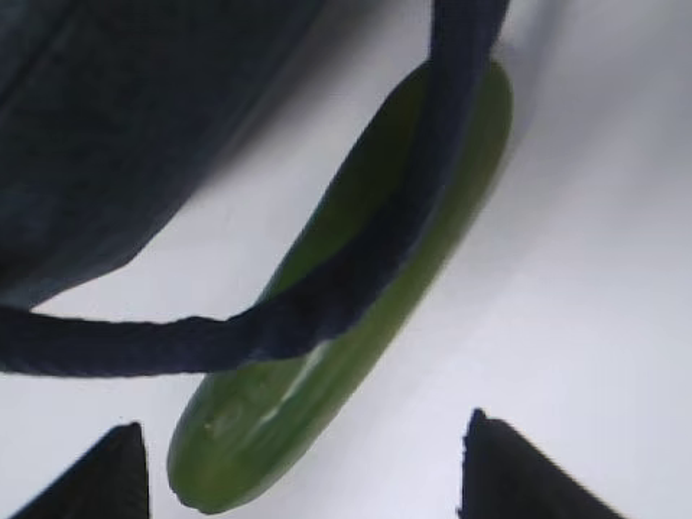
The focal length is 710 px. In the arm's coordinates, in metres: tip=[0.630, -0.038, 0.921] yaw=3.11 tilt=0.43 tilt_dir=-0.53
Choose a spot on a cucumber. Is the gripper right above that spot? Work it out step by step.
Cucumber: pixel (253, 418)
Going straight down, the gripper lands at: (436, 315)
Gap right in the picture ≈ -0.043 m
Gap up in the picture ≈ -0.022 m
Picture right, in the arm's axes = (cos(yaw), sin(yaw)) = (cos(3.11), sin(3.11)) = (-1.000, 0.032)
Picture up, in the arm's axes = (-sin(yaw), cos(yaw)) = (-0.032, -1.000)
Move = gap right × picture right + gap up × picture up = -0.043 × (-1.000, 0.032) + (-0.022) × (-0.032, -1.000) = (0.044, 0.021) m
Goal = tip + move = (0.630, -0.038) + (0.044, 0.021) = (0.674, -0.017) m
Distance to move = √(0.044² + 0.021²) = 0.049 m
Lined up (within 0.02 m)? 0.049 ≥ 0.02, so no
